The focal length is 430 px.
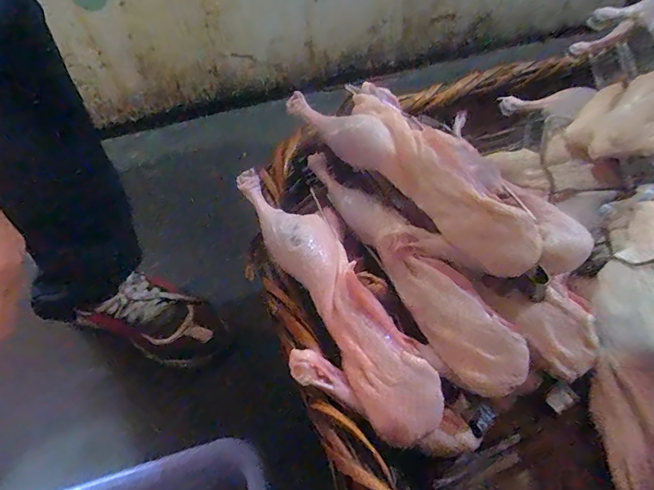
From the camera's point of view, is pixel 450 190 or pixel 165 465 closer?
pixel 450 190

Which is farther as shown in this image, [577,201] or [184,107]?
[184,107]

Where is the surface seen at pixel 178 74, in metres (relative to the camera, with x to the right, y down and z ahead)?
(-0.306, -0.352, 0.878)

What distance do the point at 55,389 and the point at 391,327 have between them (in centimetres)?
57.8

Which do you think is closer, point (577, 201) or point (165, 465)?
point (165, 465)

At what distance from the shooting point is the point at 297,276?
326 mm

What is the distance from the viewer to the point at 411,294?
1.095ft

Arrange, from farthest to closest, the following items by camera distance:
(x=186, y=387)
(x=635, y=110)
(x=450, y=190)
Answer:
(x=186, y=387) → (x=635, y=110) → (x=450, y=190)

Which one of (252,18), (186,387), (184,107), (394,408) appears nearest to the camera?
(394,408)

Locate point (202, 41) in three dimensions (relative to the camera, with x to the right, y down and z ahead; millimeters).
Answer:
(-246, -401, 841)

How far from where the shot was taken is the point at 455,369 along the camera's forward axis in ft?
1.032

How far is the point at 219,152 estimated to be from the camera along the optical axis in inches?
39.91

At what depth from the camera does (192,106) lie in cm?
94.8

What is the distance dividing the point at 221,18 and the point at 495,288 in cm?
74.7

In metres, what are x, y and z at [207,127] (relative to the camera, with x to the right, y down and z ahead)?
(-0.278, -0.274, 0.991)

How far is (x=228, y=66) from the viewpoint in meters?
0.902

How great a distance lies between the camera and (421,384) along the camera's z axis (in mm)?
278

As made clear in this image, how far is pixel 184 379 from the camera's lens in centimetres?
60.7

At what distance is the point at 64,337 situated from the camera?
0.646 m

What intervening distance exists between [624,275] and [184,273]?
89.4cm

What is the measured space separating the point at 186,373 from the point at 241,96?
0.635 meters

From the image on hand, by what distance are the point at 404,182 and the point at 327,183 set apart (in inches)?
3.13

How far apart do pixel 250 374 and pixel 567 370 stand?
0.398 metres
